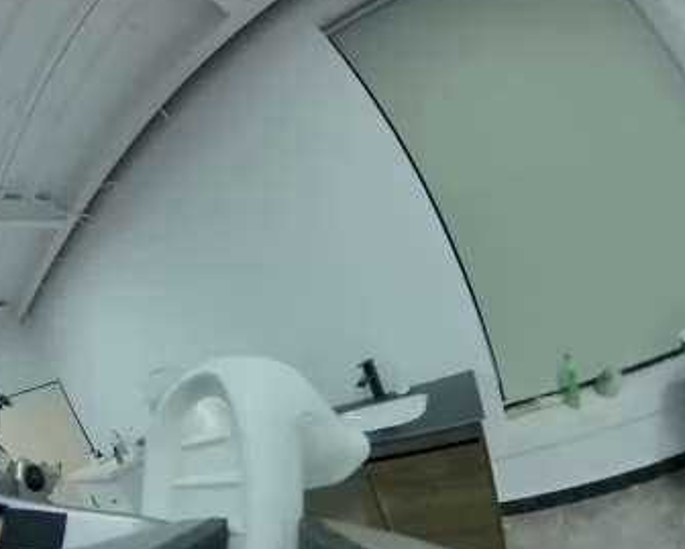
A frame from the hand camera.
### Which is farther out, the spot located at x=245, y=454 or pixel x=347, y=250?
pixel x=347, y=250

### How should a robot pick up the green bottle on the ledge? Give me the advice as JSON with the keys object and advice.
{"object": "green bottle", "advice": "Grip it gently around the body, keep it upright, and lift it straight up so it doesn't tip or get squeezed."}

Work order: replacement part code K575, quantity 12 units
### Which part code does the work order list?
The work order lists part code K575.

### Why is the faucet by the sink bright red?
The faucet by the sink isn't red; it's black.

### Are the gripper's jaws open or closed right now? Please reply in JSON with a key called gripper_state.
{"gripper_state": "open"}

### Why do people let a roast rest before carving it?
Resting lets the juices settle back through the meat, so less runs out when it is cut.

